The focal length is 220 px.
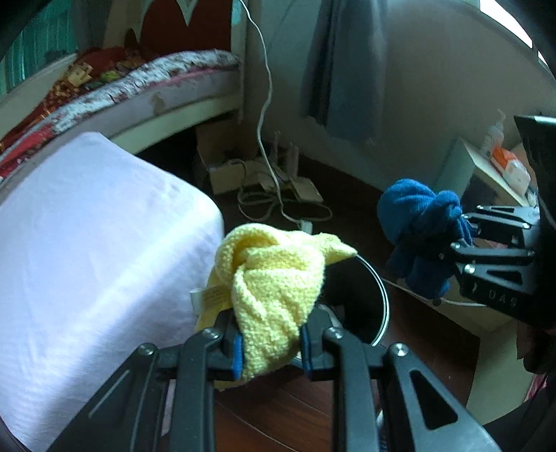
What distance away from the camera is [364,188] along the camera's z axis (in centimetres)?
87.1

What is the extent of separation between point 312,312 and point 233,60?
987mm

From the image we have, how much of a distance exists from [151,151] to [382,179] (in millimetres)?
1029

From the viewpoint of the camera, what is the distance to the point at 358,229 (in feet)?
2.55

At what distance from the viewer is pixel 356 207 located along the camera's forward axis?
2.827 feet

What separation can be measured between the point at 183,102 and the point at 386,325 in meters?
0.89

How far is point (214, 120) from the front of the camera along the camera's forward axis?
2.981 feet

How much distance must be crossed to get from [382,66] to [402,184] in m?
0.55

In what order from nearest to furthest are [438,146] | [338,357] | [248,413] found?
[338,357]
[248,413]
[438,146]

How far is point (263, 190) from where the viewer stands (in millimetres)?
873

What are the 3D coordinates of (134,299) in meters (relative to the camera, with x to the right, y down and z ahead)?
(-0.103, 0.052, 0.125)

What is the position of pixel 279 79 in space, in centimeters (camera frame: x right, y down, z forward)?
(1.1, -63.2, 78.0)

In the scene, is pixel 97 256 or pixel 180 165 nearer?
pixel 97 256

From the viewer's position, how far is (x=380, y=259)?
2.254 feet

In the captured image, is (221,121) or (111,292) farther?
(221,121)

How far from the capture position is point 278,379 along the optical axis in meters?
0.42

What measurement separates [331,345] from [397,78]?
820 millimetres

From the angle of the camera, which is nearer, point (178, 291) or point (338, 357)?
point (338, 357)

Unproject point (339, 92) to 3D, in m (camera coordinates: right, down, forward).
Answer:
(0.186, -0.403, 0.547)

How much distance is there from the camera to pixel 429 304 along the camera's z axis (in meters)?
0.57

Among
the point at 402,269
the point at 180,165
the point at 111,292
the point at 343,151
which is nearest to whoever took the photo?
the point at 111,292

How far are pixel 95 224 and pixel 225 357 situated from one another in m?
0.18

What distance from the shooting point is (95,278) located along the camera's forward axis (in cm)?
11.7
